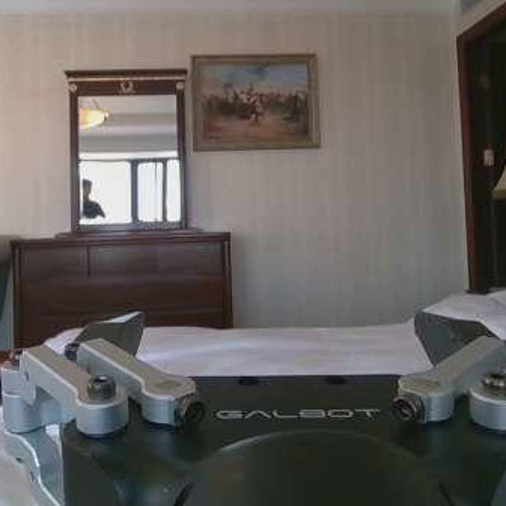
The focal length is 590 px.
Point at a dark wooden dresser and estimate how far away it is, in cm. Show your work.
Pixel: (80, 279)
Edge pixels: (13, 293), (229, 273)
Size in the image = √((229 − 13)² + (293 − 273)²) = 217 px
Real size ≈ 112.7 cm
Distance = focal length × real size / size in the image = 590 × 112.7 / 217 = 306.4 cm
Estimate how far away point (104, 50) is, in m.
3.66
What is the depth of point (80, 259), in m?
3.11
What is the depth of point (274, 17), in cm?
378.4
